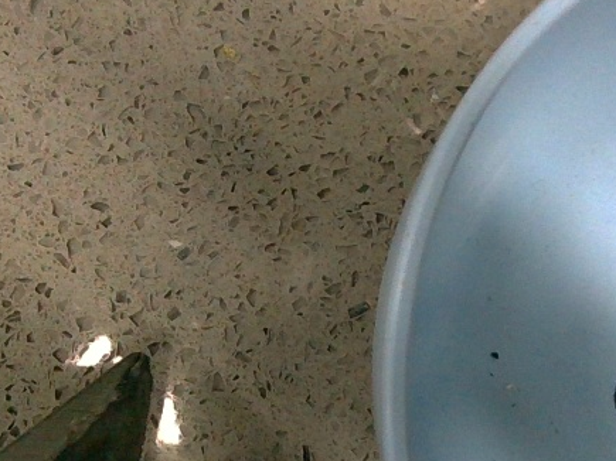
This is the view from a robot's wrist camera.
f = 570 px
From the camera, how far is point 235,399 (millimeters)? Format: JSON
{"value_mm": 112}

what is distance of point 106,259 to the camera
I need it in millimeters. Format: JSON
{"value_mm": 112}

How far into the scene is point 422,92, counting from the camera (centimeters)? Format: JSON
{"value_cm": 12.9}

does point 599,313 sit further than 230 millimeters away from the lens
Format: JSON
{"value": false}

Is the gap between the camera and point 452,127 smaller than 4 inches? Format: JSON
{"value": true}

